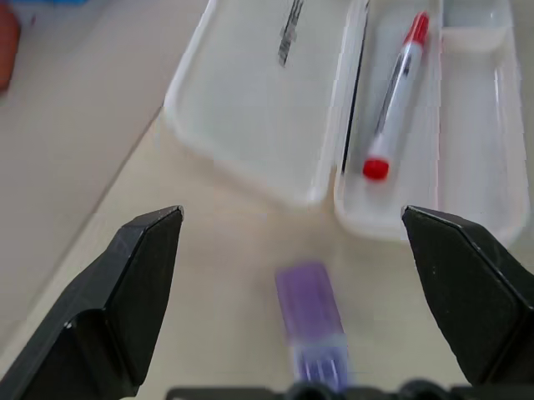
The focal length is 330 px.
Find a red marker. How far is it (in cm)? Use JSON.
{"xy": [380, 154], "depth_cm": 18.3}
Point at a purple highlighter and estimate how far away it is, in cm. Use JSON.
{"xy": [315, 335], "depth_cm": 15.1}
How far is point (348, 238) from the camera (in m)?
0.176
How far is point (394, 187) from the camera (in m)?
0.180
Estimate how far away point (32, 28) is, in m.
0.349
